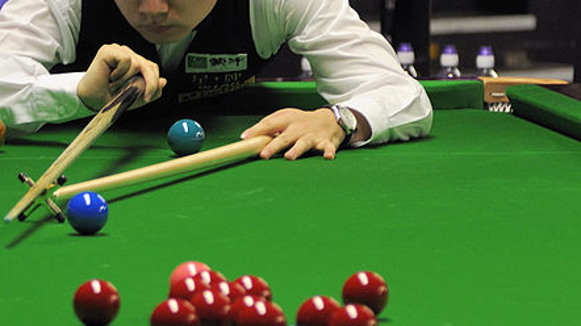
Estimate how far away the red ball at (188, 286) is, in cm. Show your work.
Edge pixels: (169, 297), (198, 274)
True span: about 4.5 cm
Apparent span = sqrt((198 - 169)^2 + (297 - 274)^2) = 37 px
Focal length: about 3600 px
Depth = focal length * true span / apparent span = 3600 * 4.5 / 37 = 437.8 cm
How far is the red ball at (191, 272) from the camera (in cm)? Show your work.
Edge pixels: (169, 284), (210, 267)
True span: about 5.5 cm
Apparent span = sqrt((210 - 169)^2 + (284 - 267)^2) = 44 px
Depth = focal length * true span / apparent span = 3600 * 5.5 / 44 = 450.0 cm
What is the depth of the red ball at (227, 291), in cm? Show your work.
Edge pixels: (211, 286), (246, 294)
True span: about 4.4 cm
Apparent span = sqrt((246 - 211)^2 + (294 - 286)^2) = 36 px
Depth = focal length * true span / apparent span = 3600 * 4.4 / 36 = 440.0 cm
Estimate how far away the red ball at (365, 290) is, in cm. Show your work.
Edge pixels: (343, 284), (388, 300)
True span: about 5.8 cm
Apparent span = sqrt((388 - 343)^2 + (300 - 284)^2) = 48 px
Depth = focal length * true span / apparent span = 3600 * 5.8 / 48 = 435.0 cm
